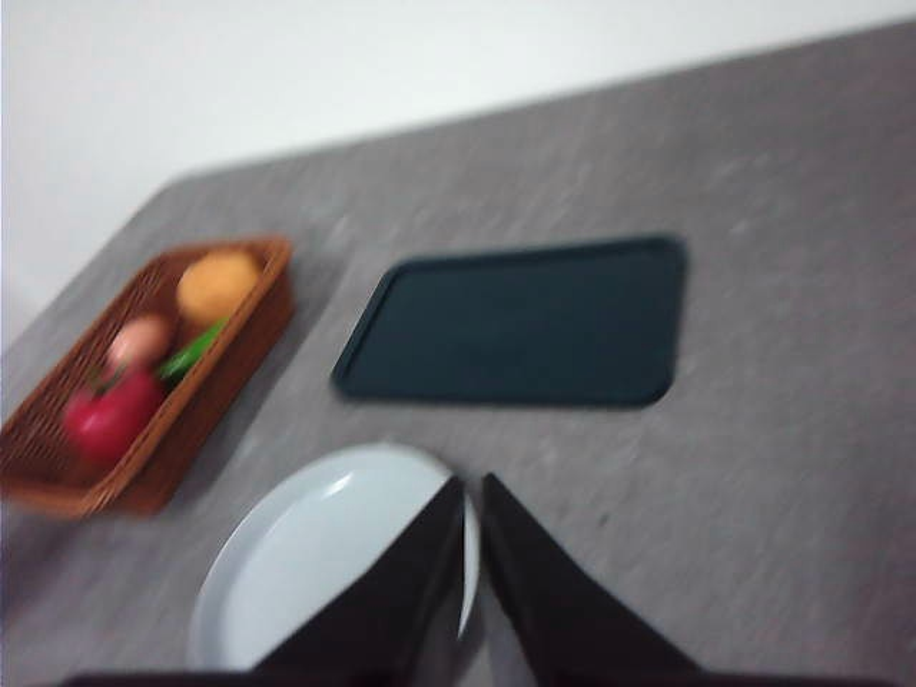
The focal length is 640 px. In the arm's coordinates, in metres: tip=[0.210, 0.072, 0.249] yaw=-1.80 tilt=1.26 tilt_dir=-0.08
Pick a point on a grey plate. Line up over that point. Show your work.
Grey plate: at (308, 560)
Spot straight below the gripper: below the picture
Gap right in the picture: about -0.202 m
Gap up in the picture: about 0.145 m
Picture right, in the arm's axes = (cos(yaw), sin(yaw)) = (cos(-1.80), sin(-1.80)) = (-0.227, -0.974)
Picture up, in the arm's axes = (-sin(yaw), cos(yaw)) = (0.974, -0.227)
Move = gap right * picture right + gap up * picture up = -0.202 * (-0.227, -0.974) + 0.145 * (0.974, -0.227) = (0.187, 0.164) m
Goal = tip + move = (0.210, 0.072) + (0.187, 0.164) = (0.397, 0.236) m
Distance to move = sqrt(0.187^2 + 0.164^2) = 0.249 m
Lined up to begin with (within 0.02 m)? 0.249 >= 0.02, so no
